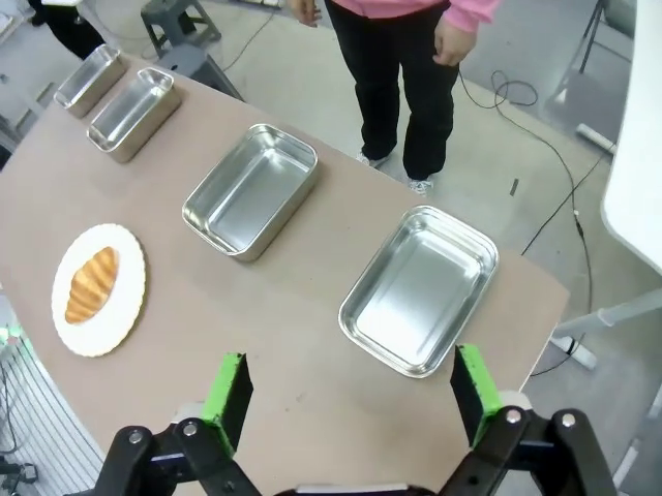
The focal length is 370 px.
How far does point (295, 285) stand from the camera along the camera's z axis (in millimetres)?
488

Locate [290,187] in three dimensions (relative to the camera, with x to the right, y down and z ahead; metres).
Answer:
(-0.060, -0.100, 0.536)

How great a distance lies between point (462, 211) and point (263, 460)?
126.0 centimetres

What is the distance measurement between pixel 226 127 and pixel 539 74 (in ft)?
5.81

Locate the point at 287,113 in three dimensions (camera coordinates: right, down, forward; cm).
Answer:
(-21.9, -70.2, 173.7)

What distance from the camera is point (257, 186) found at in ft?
1.79

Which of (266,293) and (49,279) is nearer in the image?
(266,293)

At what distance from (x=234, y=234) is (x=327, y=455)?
32.8 cm

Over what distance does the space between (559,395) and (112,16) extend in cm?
405.8

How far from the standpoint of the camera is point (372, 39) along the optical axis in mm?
839

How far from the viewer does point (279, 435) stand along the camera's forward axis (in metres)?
0.43

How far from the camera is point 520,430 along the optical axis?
0.09 m

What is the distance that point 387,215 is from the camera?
1.642 feet

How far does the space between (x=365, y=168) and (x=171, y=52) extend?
4.570 feet

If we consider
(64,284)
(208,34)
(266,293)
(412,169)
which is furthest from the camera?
(208,34)

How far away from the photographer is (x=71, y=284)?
1.617 ft

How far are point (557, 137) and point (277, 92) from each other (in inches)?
55.19

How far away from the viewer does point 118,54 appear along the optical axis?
66.3cm

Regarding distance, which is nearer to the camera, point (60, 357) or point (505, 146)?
point (60, 357)

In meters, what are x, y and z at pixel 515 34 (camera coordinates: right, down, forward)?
(1.056, -1.272, 1.695)

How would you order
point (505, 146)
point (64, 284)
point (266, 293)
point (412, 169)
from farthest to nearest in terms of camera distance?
1. point (505, 146)
2. point (412, 169)
3. point (64, 284)
4. point (266, 293)

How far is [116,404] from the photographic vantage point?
470 mm

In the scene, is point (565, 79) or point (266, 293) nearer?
point (266, 293)
